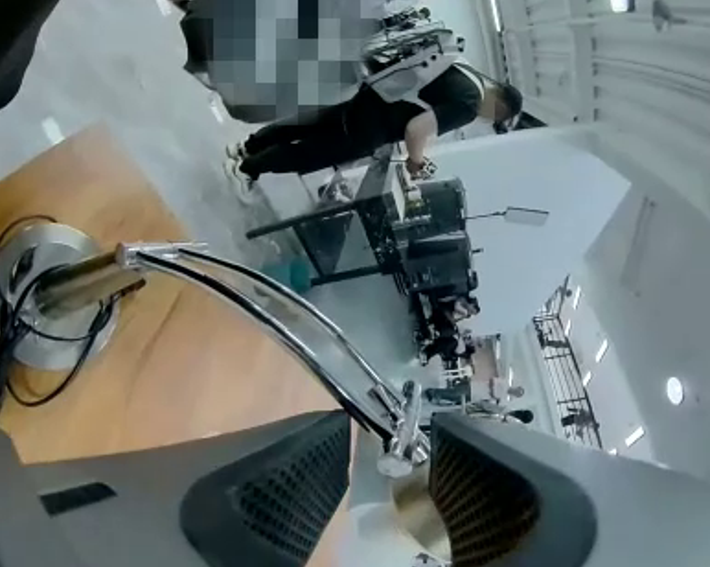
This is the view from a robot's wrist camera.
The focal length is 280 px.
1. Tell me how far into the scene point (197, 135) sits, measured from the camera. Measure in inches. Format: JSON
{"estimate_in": 52.0}
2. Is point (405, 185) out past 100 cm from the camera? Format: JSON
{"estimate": true}
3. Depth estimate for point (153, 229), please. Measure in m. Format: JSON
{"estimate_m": 0.370}
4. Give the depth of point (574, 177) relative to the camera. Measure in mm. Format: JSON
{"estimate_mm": 2172}
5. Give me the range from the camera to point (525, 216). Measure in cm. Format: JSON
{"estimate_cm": 229.5}
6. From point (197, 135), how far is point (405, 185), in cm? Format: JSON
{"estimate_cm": 142.6}
